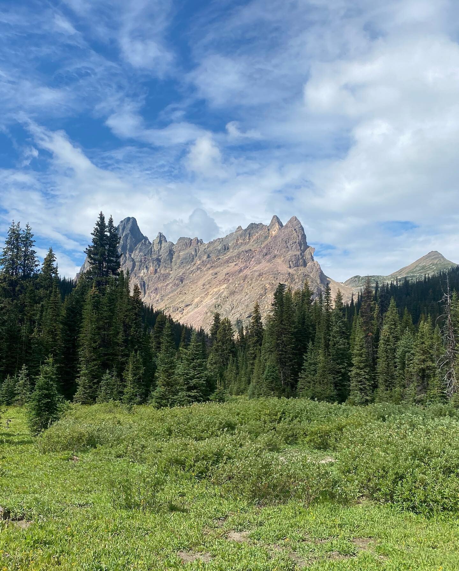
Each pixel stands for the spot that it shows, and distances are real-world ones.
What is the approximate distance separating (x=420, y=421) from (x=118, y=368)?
47408 millimetres

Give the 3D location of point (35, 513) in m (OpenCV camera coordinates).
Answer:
(-6.05, 7.15, 10.58)

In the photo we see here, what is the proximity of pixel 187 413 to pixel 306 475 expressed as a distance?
508 inches

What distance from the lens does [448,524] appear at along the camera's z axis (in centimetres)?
1044

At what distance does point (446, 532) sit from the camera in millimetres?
9812

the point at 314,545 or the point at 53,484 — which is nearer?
the point at 314,545

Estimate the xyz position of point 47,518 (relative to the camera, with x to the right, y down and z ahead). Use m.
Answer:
(-5.51, 7.07, 10.23)

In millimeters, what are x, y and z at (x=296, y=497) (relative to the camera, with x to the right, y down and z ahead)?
(2470, 7846, 12516)

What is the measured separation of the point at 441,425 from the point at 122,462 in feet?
54.6

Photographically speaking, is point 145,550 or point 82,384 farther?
point 82,384

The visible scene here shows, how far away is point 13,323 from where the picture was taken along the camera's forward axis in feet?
196

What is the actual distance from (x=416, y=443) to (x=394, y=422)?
483 centimetres

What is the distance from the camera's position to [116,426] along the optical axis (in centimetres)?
2495

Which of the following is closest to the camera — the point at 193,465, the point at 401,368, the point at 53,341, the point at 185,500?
the point at 185,500

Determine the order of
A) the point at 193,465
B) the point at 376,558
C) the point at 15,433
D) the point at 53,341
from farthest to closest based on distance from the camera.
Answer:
the point at 53,341
the point at 15,433
the point at 193,465
the point at 376,558

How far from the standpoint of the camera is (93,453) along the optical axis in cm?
2003

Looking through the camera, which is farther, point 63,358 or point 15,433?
point 63,358

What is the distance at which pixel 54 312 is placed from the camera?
59656 millimetres

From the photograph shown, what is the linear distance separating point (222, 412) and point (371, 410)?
10797 millimetres

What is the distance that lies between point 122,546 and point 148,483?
4.80 meters

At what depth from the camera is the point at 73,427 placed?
73.0 ft

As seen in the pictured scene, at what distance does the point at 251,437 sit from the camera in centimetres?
2053

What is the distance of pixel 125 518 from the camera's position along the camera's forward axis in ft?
35.0
